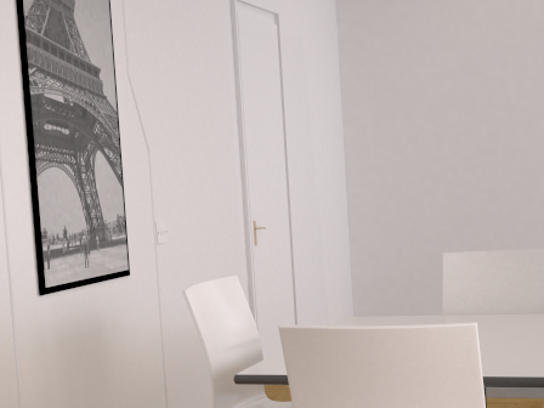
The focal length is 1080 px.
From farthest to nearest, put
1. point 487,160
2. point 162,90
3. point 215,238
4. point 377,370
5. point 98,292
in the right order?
1. point 487,160
2. point 215,238
3. point 162,90
4. point 98,292
5. point 377,370

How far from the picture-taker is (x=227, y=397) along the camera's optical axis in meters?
3.68

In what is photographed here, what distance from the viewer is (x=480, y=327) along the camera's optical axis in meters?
3.75

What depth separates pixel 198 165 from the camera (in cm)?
583

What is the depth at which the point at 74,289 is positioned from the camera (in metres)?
4.51

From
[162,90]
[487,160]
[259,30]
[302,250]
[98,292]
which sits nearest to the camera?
[98,292]

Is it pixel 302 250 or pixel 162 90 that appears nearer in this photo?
pixel 162 90

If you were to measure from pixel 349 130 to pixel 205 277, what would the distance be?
3.61 m

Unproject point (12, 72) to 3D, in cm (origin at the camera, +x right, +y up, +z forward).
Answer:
(-101, 51, 417)

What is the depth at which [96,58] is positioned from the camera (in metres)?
4.77

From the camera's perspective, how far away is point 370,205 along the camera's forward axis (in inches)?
359

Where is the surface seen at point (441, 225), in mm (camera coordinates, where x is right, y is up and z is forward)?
(1386, -179, 8930)

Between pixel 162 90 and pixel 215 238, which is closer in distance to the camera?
pixel 162 90

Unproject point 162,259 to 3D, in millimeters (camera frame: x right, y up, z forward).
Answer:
(-548, -275, 5336)

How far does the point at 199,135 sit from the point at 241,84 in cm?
110

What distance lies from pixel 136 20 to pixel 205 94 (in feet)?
2.82

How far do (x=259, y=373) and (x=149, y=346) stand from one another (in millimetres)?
2139

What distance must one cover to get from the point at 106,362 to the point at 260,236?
249 centimetres

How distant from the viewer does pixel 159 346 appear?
17.2ft

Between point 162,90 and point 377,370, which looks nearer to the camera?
point 377,370

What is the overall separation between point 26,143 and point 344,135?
5.21 meters

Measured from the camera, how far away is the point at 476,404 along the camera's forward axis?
8.23ft

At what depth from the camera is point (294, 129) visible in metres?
7.94
